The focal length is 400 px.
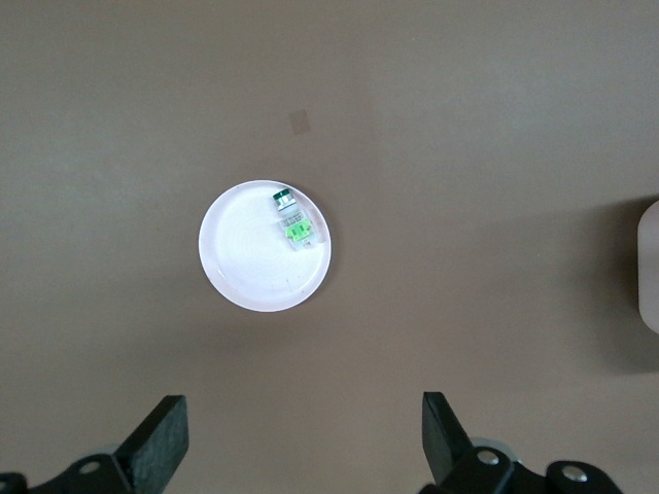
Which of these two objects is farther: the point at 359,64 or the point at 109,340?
the point at 109,340

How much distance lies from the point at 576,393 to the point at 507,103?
17.03 inches

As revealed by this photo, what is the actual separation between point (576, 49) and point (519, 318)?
14.33 inches

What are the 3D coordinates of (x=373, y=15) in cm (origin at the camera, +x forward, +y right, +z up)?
(51.1, 5.2, 30.4)

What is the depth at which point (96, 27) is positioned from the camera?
1.734ft

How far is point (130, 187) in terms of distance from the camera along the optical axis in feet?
1.848

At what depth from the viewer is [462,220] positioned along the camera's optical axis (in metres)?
0.551

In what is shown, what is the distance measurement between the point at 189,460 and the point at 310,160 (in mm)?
509

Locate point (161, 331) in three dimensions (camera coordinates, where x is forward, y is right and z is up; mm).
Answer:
(599, -259, -121)

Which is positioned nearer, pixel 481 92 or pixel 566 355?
pixel 481 92

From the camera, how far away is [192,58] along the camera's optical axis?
530mm

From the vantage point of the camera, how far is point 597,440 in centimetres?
59.9

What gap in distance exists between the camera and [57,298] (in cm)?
59.7

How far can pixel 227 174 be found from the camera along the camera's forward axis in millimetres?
554

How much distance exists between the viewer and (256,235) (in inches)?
22.25

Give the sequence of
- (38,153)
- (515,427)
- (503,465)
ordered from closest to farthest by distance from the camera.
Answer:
(503,465), (38,153), (515,427)

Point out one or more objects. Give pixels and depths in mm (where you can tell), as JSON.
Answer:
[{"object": "pink plate", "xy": [242, 268], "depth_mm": 574}, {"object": "small clear-and-green component", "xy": [292, 220]}]

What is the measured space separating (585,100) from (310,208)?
389 millimetres
